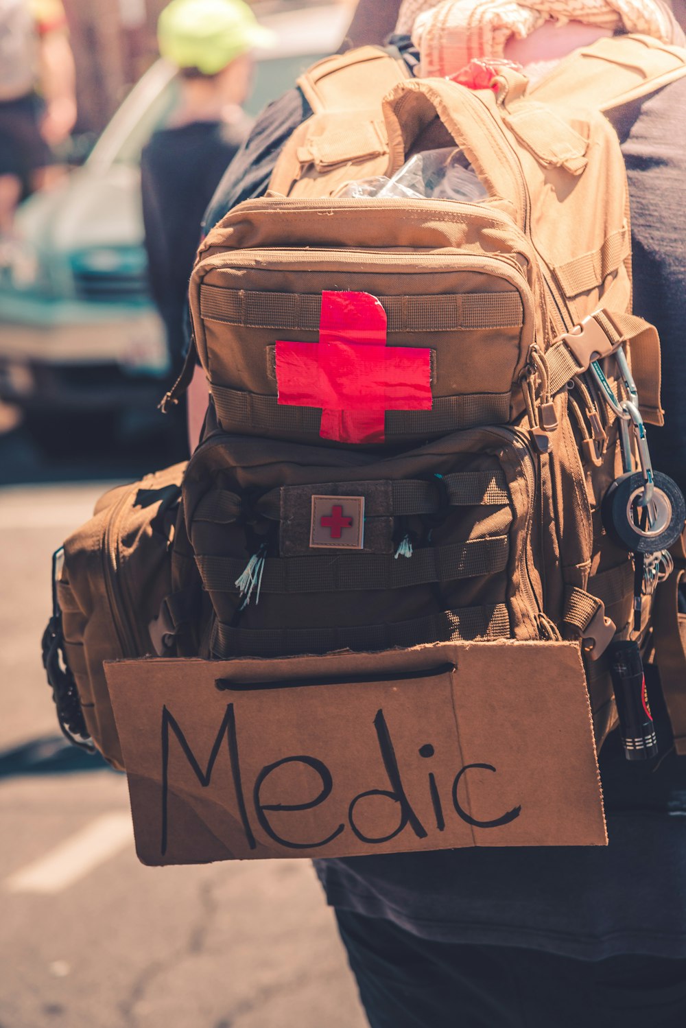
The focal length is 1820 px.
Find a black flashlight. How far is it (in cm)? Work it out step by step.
Pixel: (632, 701)
Edge pixels: (621, 641), (642, 760)
Span in pixels = sqrt((642 - 621)^2 + (760 - 641)^2) = 121 px
Physical span: about 9.2 cm
Depth = focal length * physical span / span in pixels = 1820 * 9.2 / 121 = 138.4 cm
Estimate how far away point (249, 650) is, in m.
1.334
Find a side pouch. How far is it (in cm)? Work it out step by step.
Pixel: (109, 602)
Edge pixels: (70, 739), (146, 476)
Span in pixels = sqrt((146 - 70)^2 + (739 - 476)^2) = 274 px
Physical span: about 22.9 cm
Depth = focal length * physical span / span in pixels = 1820 * 22.9 / 274 = 152.1 cm
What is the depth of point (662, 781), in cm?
143.5
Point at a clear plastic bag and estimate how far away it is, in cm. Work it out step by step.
Pixel: (425, 179)
Edge pixels: (338, 193), (475, 173)
Span in pixels = sqrt((475 - 338)^2 + (193 - 173)^2) = 138 px
Physical span: about 10.8 cm
Depth = focal length * physical span / span in pixels = 1820 * 10.8 / 138 = 142.4 cm
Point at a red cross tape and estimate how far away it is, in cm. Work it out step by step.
Pixel: (352, 370)
Edge pixels: (278, 340), (428, 409)
Span in pixels = sqrt((428 - 278)^2 + (409 - 340)^2) = 165 px
Physical span: about 11.8 cm
Depth = focal length * physical span / span in pixels = 1820 * 11.8 / 165 = 130.2 cm
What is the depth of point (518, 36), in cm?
151.5
